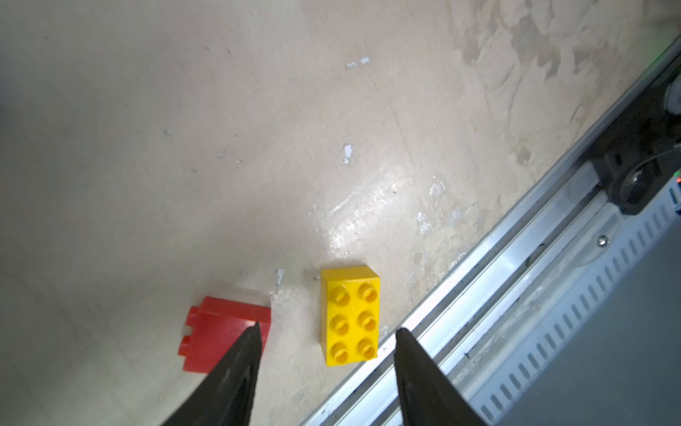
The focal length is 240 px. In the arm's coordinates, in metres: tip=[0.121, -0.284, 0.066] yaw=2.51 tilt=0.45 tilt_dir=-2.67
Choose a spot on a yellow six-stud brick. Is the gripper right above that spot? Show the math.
Yellow six-stud brick: pixel (350, 317)
Spot straight below the gripper: (307, 288)
Gap right in the image ≈ 0.021 m
Gap up in the image ≈ -0.009 m
Image right, in the arm's axes = (cos(yaw), sin(yaw)) = (cos(2.51), sin(2.51)) = (-0.807, 0.590)
Image up, in the arm's axes = (-sin(yaw), cos(yaw)) = (-0.590, -0.807)
Move = gap right × image right + gap up × image up = 0.021 × (-0.807, 0.590) + (-0.009) × (-0.590, -0.807) = (-0.012, 0.020) m
Goal = tip + move = (0.121, -0.284) + (-0.012, 0.020) = (0.109, -0.264) m
Length of the move = √((-0.012)² + 0.020²) = 0.023 m
Lined up (within 0.02 m)? 0.023 ≥ 0.02, so no
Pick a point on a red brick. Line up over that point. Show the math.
Red brick: pixel (217, 332)
Spot straight below the gripper: (307, 288)
Gap right in the image ≈ -0.049 m
Gap up in the image ≈ -0.012 m
Image right, in the arm's axes = (cos(yaw), sin(yaw)) = (cos(2.51), sin(2.51)) = (-0.807, 0.590)
Image up, in the arm's axes = (-sin(yaw), cos(yaw)) = (-0.590, -0.807)
Move = gap right × image right + gap up × image up = -0.049 × (-0.807, 0.590) + (-0.012) × (-0.590, -0.807) = (0.047, -0.019) m
Goal = tip + move = (0.121, -0.284) + (0.047, -0.019) = (0.168, -0.303) m
Length of the move = √(0.047² + (-0.019)²) = 0.051 m
Lined up before the move (within 0.02 m)? 0.051 ≥ 0.02, so no
